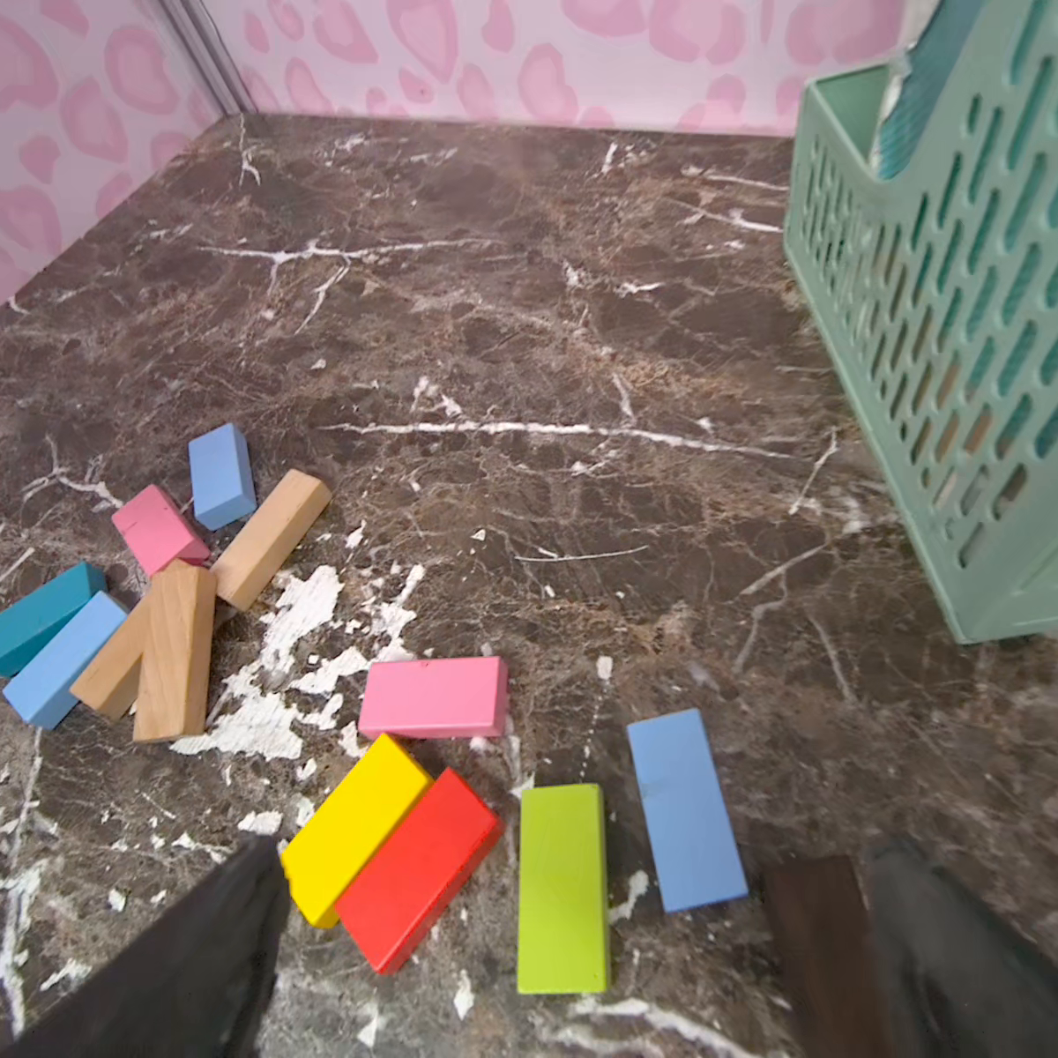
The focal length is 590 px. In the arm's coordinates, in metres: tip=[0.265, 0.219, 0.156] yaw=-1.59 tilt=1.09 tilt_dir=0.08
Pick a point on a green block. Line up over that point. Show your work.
Green block: at (563, 853)
Spot straight below the gripper: (649, 934)
Error right in the image ≈ -0.028 m
Error up in the image ≈ 0.021 m
Image right, in the arm's axes = (cos(yaw), sin(yaw)) = (cos(-1.59), sin(-1.59)) = (-0.019, -1.000)
Image up, in the arm's axes = (-sin(yaw), cos(yaw)) = (1.000, -0.019)
Move = error right · image right + error up · image up = -0.028 · (-0.019, -1.000) + 0.021 · (1.000, -0.019) = (0.022, 0.028) m
Target = tip + move = (0.265, 0.219) + (0.022, 0.028) = (0.287, 0.247) m
Length of the move = √(0.022² + 0.028²) = 0.036 m
Lined up to begin with (within 0.02 m)? 0.036 ≥ 0.02, so no
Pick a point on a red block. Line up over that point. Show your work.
Red block: at (411, 879)
Spot straight below the gripper: (649, 934)
Error right in the image ≈ -0.086 m
Error up in the image ≈ 0.015 m
Image right, in the arm's axes = (cos(yaw), sin(yaw)) = (cos(-1.59), sin(-1.59)) = (-0.019, -1.000)
Image up, in the arm's axes = (-sin(yaw), cos(yaw)) = (1.000, -0.019)
Move = error right · image right + error up · image up = -0.086 · (-0.019, -1.000) + 0.015 · (1.000, -0.019) = (0.017, 0.086) m
Target = tip + move = (0.265, 0.219) + (0.017, 0.086) = (0.282, 0.305) m
Length of the move = √(0.017² + 0.086²) = 0.088 m
Lined up to begin with (within 0.02 m)? 0.088 ≥ 0.02, so no
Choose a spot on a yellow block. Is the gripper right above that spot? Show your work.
Yellow block: at (381, 787)
Spot straight below the gripper: (649, 934)
Error right in the image ≈ -0.104 m
Error up in the image ≈ 0.045 m
Image right, in the arm's axes = (cos(yaw), sin(yaw)) = (cos(-1.59), sin(-1.59)) = (-0.019, -1.000)
Image up, in the arm's axes = (-sin(yaw), cos(yaw)) = (1.000, -0.019)
Move = error right · image right + error up · image up = -0.104 · (-0.019, -1.000) + 0.045 · (1.000, -0.019) = (0.047, 0.103) m
Target = tip + move = (0.265, 0.219) + (0.047, 0.103) = (0.312, 0.322) m
Length of the move = √(0.047² + 0.103²) = 0.113 m
Lined up (within 0.02 m)? 0.113 ≥ 0.02, so no
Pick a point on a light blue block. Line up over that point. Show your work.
Light blue block: at (40, 692)
Spot straight below the gripper: (649, 934)
Error right in the image ≈ -0.293 m
Error up in the image ≈ 0.092 m
Image right, in the arm's axes = (cos(yaw), sin(yaw)) = (cos(-1.59), sin(-1.59)) = (-0.019, -1.000)
Image up, in the arm's axes = (-sin(yaw), cos(yaw)) = (1.000, -0.019)
Move = error right · image right + error up · image up = -0.293 · (-0.019, -1.000) + 0.092 · (1.000, -0.019) = (0.098, 0.291) m
Target = tip + move = (0.265, 0.219) + (0.098, 0.291) = (0.363, 0.510) m
Length of the move = √(0.098² + 0.291²) = 0.307 m
Lined up to begin with (within 0.02 m)? 0.307 ≥ 0.02, so no
